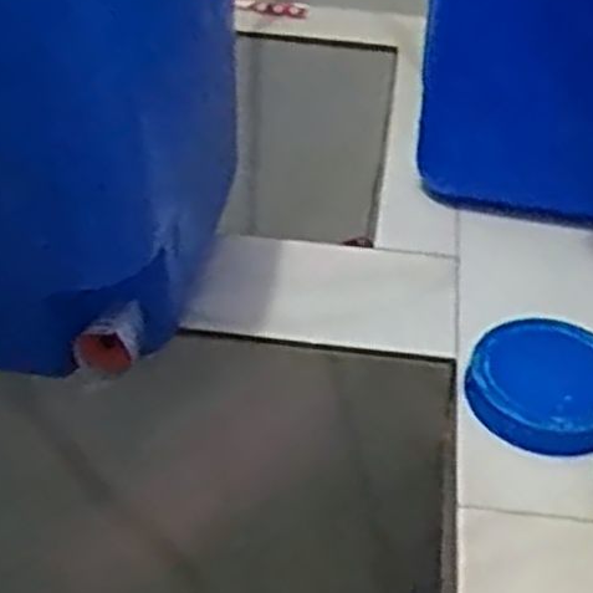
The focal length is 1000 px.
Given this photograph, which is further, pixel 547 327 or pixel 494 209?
pixel 494 209

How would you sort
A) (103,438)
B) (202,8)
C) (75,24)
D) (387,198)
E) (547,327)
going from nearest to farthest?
1. (75,24)
2. (202,8)
3. (547,327)
4. (103,438)
5. (387,198)

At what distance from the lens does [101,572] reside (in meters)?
1.029

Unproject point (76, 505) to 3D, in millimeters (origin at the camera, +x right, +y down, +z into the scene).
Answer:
(-204, 193, 943)

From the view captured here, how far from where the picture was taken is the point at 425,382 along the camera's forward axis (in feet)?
2.628

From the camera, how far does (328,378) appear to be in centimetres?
81.3

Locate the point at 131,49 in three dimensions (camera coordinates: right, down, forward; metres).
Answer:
(-0.110, -0.165, 0.660)

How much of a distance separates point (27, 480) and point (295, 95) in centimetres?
61.6

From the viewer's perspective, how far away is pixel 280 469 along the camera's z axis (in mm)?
918

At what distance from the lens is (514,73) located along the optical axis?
0.914 meters

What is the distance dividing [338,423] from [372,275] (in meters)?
0.129

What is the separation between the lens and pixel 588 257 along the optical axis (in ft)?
2.889

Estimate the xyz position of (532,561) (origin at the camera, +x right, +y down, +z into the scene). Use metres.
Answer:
(0.155, 0.174, 0.661)

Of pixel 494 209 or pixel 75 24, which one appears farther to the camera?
pixel 494 209

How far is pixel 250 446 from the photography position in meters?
0.894

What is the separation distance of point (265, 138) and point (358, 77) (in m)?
0.150

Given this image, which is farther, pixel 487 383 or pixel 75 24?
pixel 487 383

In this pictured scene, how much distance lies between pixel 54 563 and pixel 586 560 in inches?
22.05

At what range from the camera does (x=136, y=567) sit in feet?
3.369

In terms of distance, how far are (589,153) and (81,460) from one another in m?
0.535

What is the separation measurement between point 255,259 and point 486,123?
0.840ft

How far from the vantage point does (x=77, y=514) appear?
95.3 centimetres

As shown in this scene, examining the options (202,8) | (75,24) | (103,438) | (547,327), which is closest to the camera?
(75,24)
